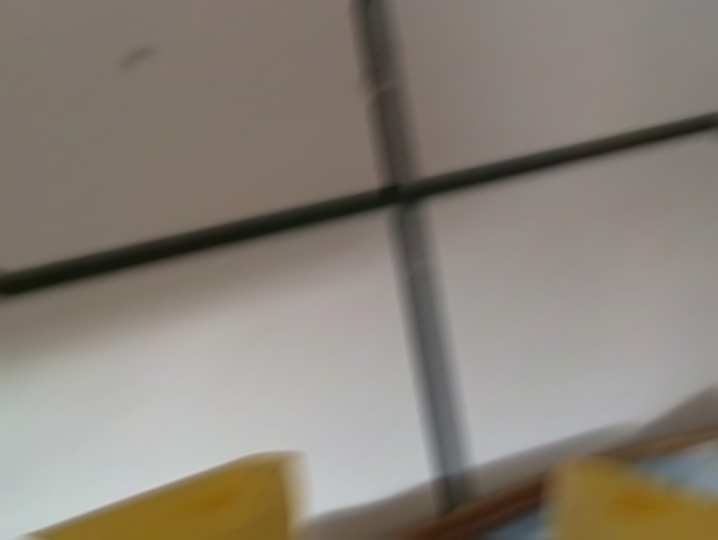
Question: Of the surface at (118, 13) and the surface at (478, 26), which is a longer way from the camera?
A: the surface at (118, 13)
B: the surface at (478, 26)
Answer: B

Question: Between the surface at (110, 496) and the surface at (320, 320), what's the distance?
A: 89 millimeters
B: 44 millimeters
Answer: B

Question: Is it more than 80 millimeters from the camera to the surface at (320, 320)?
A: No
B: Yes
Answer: B

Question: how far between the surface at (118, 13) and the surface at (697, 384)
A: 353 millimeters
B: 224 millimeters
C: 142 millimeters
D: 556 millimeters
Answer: C

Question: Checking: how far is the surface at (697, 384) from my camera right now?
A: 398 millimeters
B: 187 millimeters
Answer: B

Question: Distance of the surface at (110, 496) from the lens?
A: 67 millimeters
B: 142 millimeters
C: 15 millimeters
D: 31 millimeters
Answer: B

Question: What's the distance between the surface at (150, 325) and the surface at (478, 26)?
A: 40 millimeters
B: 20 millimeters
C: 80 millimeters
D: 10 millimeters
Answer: C

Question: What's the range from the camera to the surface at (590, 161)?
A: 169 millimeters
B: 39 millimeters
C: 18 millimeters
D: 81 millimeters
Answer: A

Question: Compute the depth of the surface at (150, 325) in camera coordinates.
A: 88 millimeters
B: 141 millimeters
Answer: B

